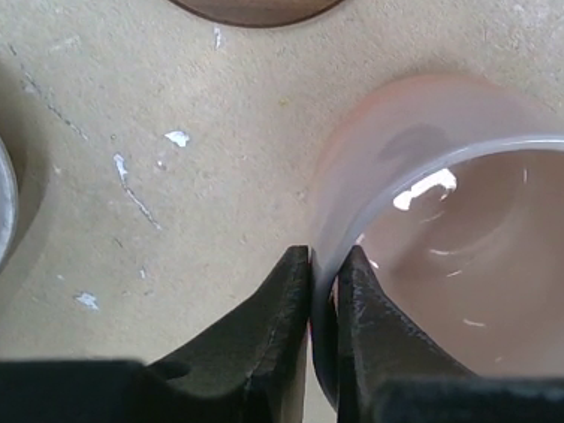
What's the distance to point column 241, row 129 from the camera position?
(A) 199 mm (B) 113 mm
A
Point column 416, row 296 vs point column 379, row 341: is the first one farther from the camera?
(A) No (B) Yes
B
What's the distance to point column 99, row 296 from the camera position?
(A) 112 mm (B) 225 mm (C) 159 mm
B
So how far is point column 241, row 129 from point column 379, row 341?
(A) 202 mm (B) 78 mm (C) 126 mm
C
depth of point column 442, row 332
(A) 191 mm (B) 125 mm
A
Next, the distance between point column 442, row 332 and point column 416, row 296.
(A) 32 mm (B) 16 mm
B
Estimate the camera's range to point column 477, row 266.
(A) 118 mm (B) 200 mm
B
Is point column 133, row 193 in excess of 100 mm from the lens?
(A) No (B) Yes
B
